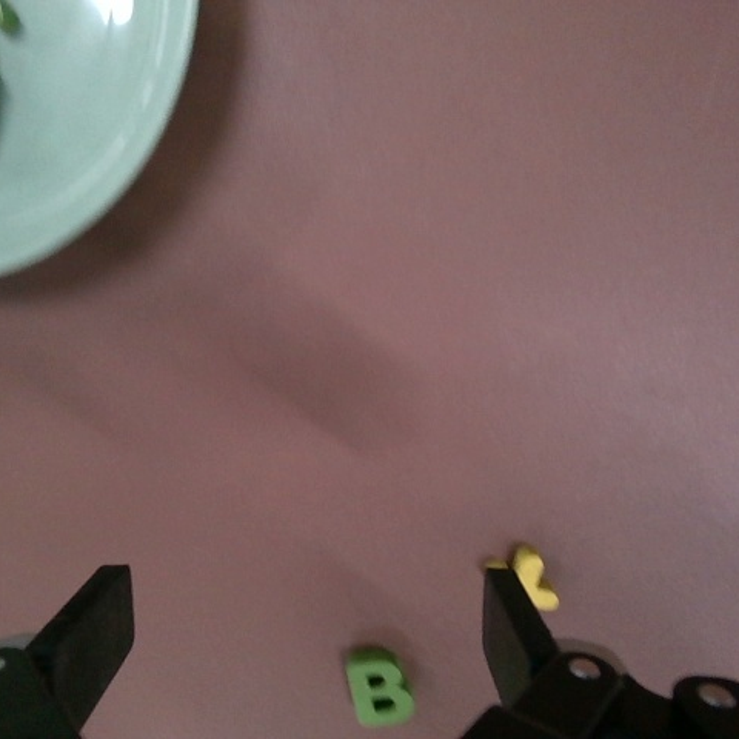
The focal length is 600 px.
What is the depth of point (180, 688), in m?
0.26
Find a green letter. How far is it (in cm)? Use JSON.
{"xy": [379, 688], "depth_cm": 24.9}
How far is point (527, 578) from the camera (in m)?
0.23
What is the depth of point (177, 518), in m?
0.24
